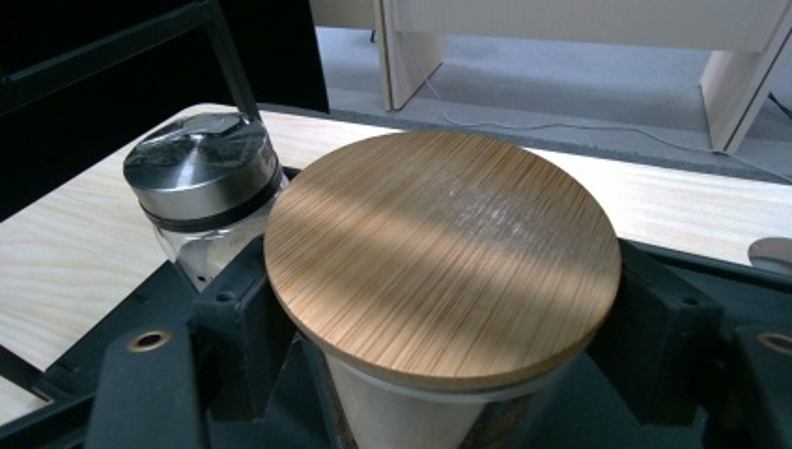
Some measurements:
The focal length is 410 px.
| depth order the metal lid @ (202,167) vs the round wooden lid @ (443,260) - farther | the metal lid |
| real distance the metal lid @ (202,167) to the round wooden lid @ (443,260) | 117 mm |
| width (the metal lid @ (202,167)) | 51 mm |
